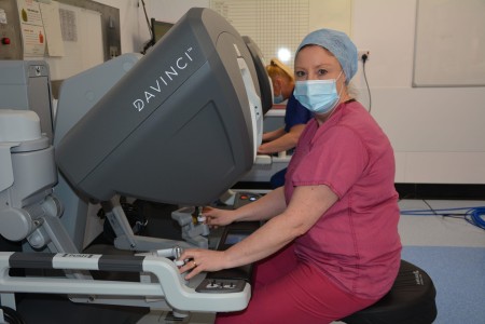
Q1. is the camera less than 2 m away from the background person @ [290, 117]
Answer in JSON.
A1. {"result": false}

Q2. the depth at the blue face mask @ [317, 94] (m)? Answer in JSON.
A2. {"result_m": 2.25}

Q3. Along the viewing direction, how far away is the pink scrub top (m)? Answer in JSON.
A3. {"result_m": 2.17}

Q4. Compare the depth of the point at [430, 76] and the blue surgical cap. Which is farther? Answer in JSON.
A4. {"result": "point at [430, 76]"}

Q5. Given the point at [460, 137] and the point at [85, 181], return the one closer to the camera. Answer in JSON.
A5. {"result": "point at [85, 181]"}

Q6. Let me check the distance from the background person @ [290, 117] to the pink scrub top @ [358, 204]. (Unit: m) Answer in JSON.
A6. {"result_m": 1.38}

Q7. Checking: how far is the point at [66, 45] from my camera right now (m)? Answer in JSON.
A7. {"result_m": 3.46}

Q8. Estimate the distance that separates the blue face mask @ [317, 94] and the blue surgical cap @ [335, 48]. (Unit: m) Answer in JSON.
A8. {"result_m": 0.16}

